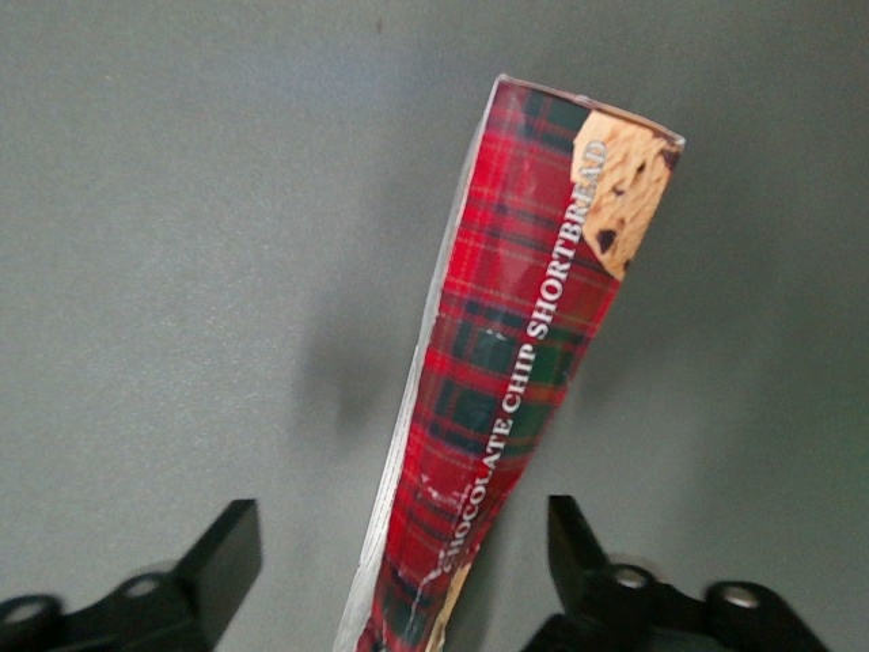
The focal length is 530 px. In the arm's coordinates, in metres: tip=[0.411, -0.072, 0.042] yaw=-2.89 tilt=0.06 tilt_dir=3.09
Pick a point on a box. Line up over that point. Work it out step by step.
Box: pixel (508, 394)
Where the gripper would land: (399, 501)
Error right in the picture ≈ 0.028 m
Error up in the picture ≈ 0.042 m
Picture right, in the arm's axes = (cos(yaw), sin(yaw)) = (cos(-2.89), sin(-2.89)) = (-0.969, -0.249)
Picture up, in the arm's axes = (-sin(yaw), cos(yaw)) = (0.249, -0.969)
Move = error right · picture right + error up · picture up = 0.028 · (-0.969, -0.249) + 0.042 · (0.249, -0.969) = (-0.017, -0.048) m
Target = tip + move = (0.411, -0.072) + (-0.017, -0.048) = (0.394, -0.120) m
Distance to move = √((-0.017)² + (-0.048)²) = 0.051 m
Already lined up (within 0.02 m)? 0.051 ≥ 0.02, so no
